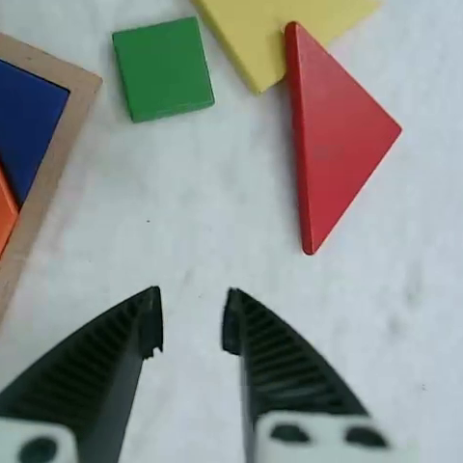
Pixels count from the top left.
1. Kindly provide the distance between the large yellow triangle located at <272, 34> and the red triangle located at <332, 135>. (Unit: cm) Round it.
5 centimetres
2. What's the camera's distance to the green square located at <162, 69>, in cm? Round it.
18 centimetres
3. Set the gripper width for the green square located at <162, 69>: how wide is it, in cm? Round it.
4 centimetres
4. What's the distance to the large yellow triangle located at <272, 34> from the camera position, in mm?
182 millimetres
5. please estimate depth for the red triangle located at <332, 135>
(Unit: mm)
184 millimetres
